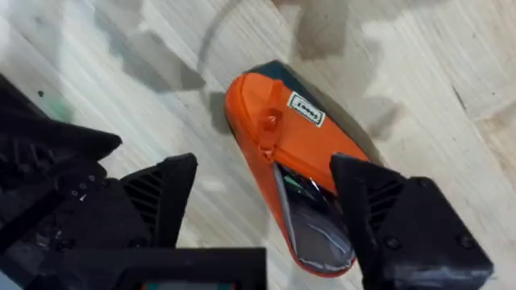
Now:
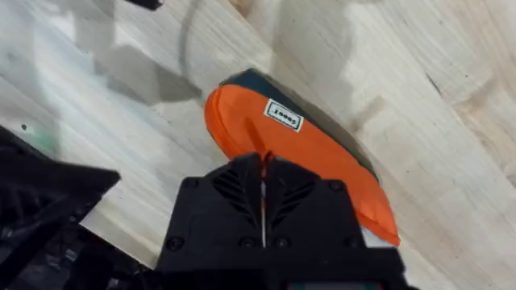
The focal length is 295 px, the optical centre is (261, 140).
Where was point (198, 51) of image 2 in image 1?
[226, 36]
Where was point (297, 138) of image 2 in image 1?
[317, 133]
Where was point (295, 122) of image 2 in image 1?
[317, 116]
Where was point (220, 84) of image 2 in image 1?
[244, 72]
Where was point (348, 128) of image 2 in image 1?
[367, 132]
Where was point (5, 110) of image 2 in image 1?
[24, 74]
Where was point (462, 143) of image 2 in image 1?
[480, 163]
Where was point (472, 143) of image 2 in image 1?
[490, 164]
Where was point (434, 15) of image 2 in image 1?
[469, 28]
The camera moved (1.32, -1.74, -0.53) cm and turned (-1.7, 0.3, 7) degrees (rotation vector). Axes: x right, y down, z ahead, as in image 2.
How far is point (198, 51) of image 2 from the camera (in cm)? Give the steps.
Match in image 1: (226, 36)
Lens distortion: small
Without the rotation = (226, 36) rotated by (1.7, -0.3, -7) degrees = (211, 31)
Parallax in y = 31 - 51 = -20 px
Pixels from centre = 31 - 140 = -109 px
Depth = (focal length × move down - pixels from centre × move ahead) / parallax = (295 × (-1.74) - (-109) × (-0.53)) / (-20) = (-513.3 - 57.77) / (-20) = -571.07 / (-20) = 28.6 cm
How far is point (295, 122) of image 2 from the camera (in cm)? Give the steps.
Match in image 1: (317, 116)
Lens distortion: small
Without the rotation = (317, 116) rotated by (1.7, -0.3, -7) degrees = (312, 101)
Parallax in y = 101 - 122 = -21 px
Pixels from centre = 101 - 140 = -39 px
Depth = (focal length × move down - pixels from centre × move ahead) / parallax = (295 × (-1.74) - (-39) × (-0.53)) / (-21) = (-513.3 - 20.67) / (-21) = -533.97 / (-21) = 25.4 cm
